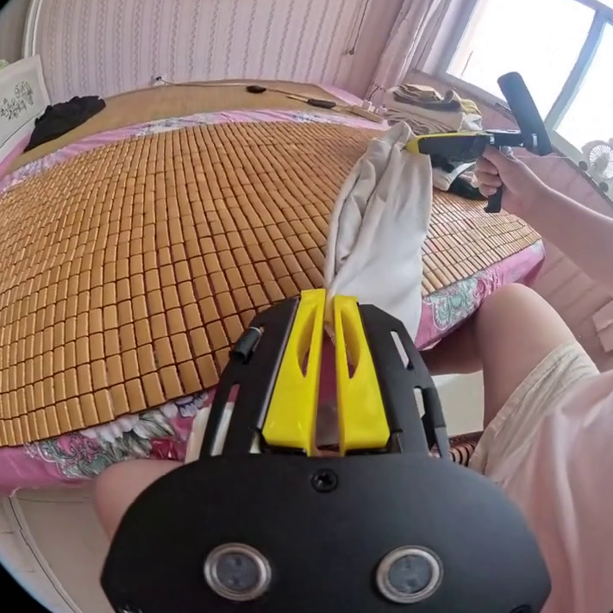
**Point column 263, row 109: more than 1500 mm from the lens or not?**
nope

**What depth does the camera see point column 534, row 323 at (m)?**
The camera is 0.324 m from point column 534, row 323.

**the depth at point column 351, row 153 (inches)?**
It's 29.2 in away.

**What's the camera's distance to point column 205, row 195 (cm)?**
49.0 cm.

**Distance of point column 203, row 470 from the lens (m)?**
Depth: 0.051 m.

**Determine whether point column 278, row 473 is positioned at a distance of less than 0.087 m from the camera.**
yep

